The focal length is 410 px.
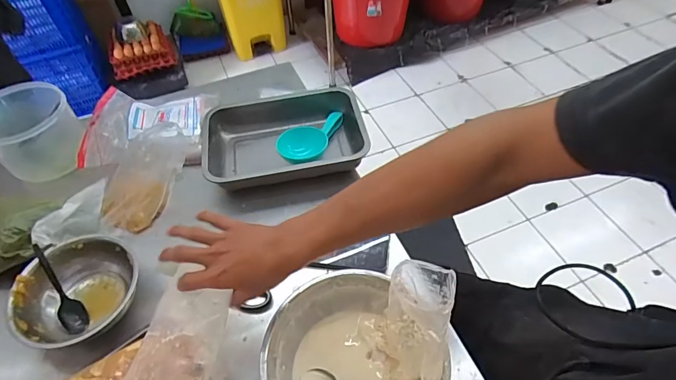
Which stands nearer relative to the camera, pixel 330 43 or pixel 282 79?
pixel 282 79

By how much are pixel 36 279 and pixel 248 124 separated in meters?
0.452

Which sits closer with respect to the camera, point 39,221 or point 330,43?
point 39,221

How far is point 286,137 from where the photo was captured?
2.564ft

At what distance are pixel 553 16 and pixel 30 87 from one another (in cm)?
253.4

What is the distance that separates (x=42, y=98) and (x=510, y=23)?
226.1 cm

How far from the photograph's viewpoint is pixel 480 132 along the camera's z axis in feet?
1.188

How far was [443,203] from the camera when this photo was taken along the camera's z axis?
1.277 ft

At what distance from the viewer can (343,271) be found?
60.0 centimetres

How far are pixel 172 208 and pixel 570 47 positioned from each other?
2345 mm

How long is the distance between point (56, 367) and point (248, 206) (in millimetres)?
367

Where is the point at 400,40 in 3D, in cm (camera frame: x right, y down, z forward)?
(33.4, -80.0, 221.0)

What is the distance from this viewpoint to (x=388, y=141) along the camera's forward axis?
76.69 inches

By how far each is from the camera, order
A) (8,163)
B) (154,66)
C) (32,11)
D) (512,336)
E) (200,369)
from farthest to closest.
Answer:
(154,66)
(32,11)
(8,163)
(512,336)
(200,369)

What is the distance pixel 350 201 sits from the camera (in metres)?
0.411

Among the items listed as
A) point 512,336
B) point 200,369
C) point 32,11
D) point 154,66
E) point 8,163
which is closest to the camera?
point 200,369

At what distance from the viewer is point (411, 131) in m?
2.015

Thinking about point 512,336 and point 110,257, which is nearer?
point 512,336

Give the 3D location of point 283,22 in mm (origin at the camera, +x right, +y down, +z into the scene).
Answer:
(-320, -985, 2428)

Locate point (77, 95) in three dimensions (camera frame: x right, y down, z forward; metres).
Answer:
(-1.322, -0.481, 2.099)

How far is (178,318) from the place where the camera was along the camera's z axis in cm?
50.8

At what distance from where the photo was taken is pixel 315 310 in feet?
1.986

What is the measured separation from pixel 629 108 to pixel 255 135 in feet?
2.329
